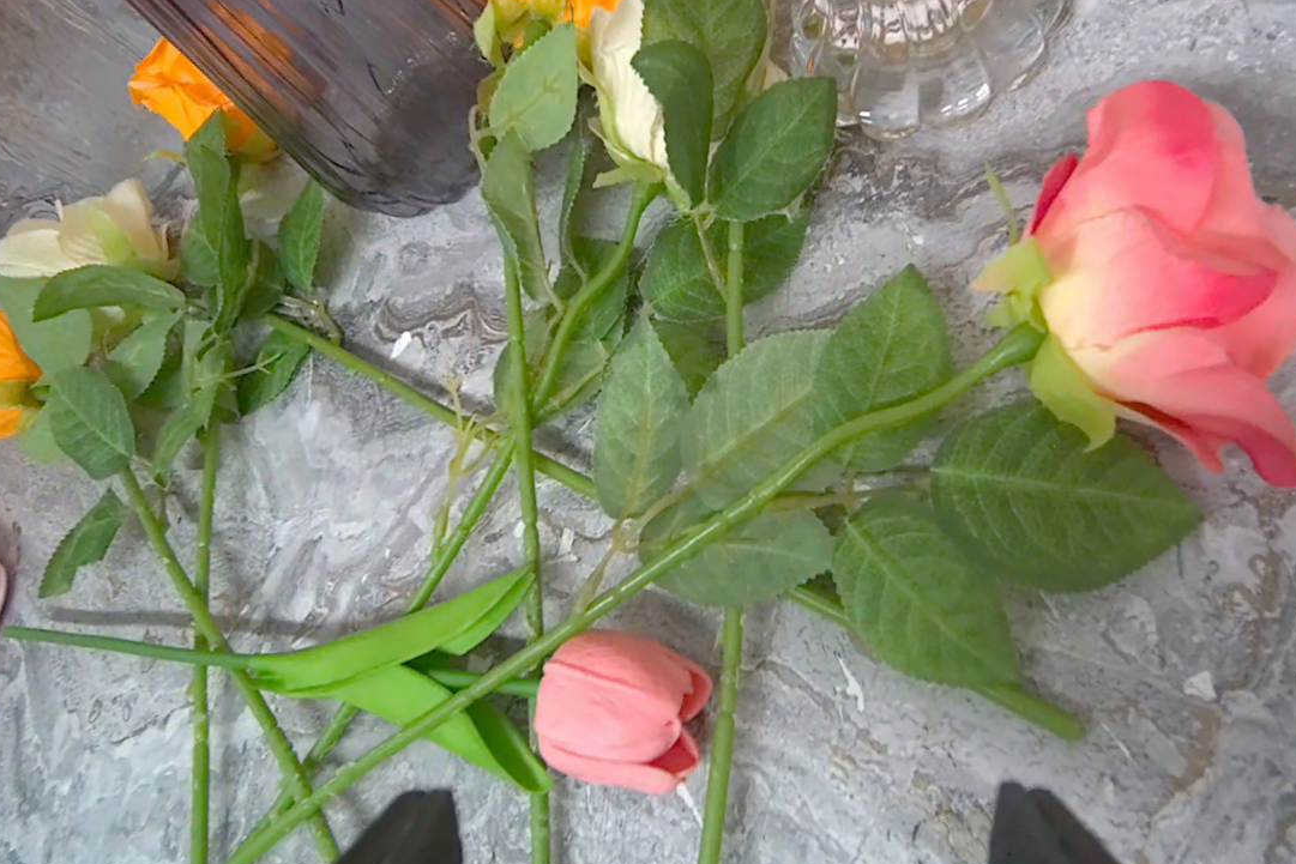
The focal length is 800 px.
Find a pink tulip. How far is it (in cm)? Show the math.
Location: (620, 694)
Edge pixels: (539, 694), (683, 722)
Span in pixels = √((683 − 539)² + (722 − 694)²) = 147 px
Physical span ≈ 3.9 cm
Distance from the camera = focal length × physical span ÷ span in pixels = 800 × 3.9 ÷ 147 = 21.2 cm
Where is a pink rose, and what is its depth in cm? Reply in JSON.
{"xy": [1179, 284], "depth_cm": 16.4}
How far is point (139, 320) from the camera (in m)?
0.399
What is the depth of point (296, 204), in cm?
35.9
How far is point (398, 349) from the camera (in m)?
0.333
